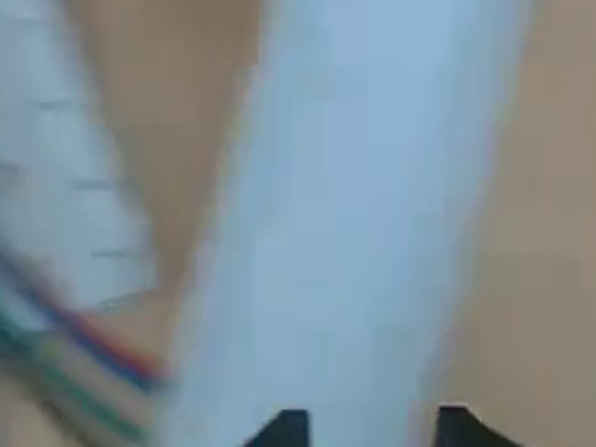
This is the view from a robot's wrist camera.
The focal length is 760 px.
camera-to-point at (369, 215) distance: 163 millimetres
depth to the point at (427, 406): 155 millimetres
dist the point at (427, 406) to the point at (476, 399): 11 millimetres
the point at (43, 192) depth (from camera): 164 millimetres
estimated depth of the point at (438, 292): 160 millimetres
